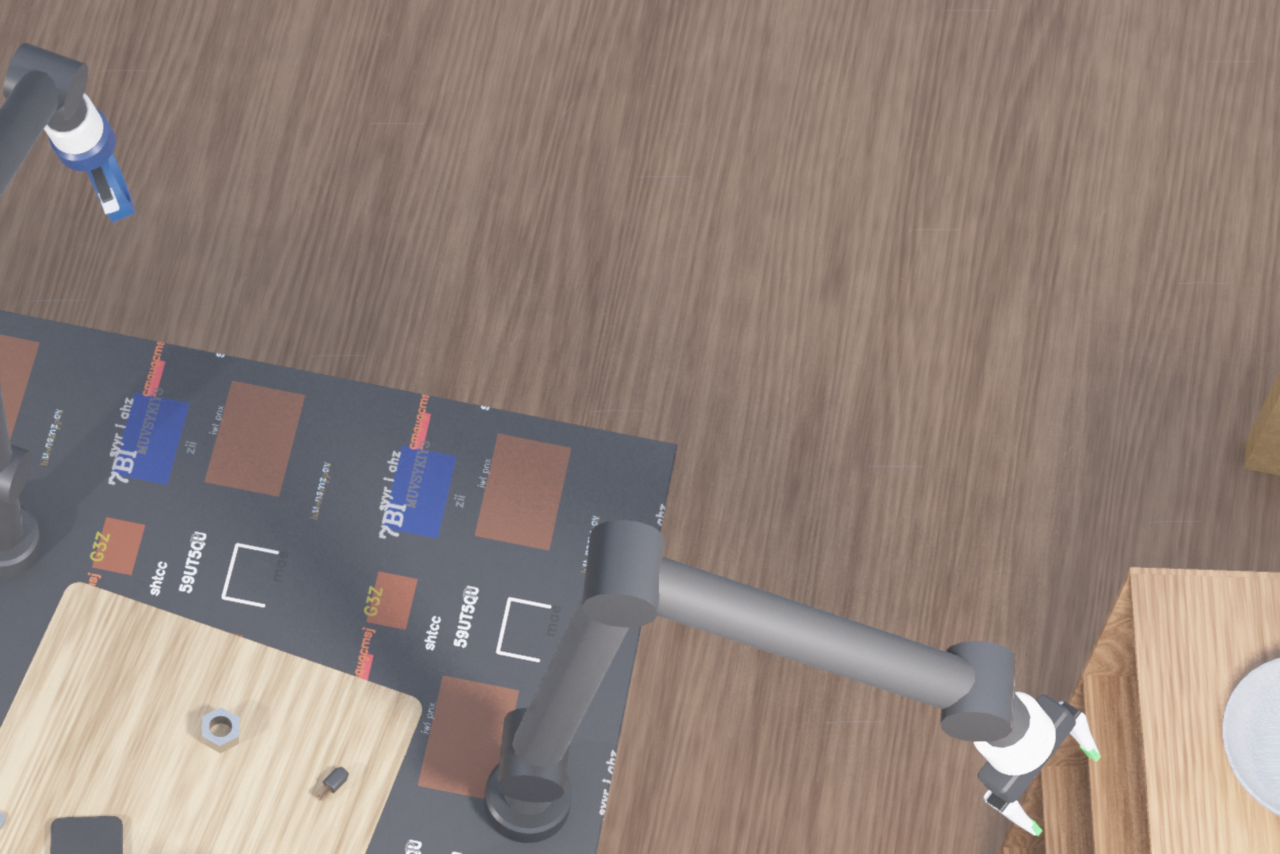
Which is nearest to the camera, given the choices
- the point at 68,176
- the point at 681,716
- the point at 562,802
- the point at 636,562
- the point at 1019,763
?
the point at 636,562

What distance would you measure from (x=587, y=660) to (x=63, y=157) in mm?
763

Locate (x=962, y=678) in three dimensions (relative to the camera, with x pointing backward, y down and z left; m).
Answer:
(-3.397, 0.240, -0.307)

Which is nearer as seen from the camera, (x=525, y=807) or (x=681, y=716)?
(x=525, y=807)

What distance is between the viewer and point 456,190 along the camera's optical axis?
5.07 meters

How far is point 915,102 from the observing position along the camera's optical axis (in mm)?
5206

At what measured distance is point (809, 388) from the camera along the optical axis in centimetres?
496.1

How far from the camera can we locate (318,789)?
12.237 feet

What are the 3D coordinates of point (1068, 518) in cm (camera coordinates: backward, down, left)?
(-489.7, 12.6, -58.9)

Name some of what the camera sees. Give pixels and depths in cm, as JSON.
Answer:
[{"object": "plug", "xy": [332, 783], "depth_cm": 373.0}]

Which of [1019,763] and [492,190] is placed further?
[492,190]

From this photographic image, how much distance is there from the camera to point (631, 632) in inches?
151.95

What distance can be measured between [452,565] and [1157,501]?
1390mm

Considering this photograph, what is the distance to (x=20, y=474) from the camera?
12.068 feet

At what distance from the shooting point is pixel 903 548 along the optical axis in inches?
191.08

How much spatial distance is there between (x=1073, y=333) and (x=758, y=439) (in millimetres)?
490

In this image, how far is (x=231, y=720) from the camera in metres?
3.75

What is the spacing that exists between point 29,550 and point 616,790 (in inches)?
43.27
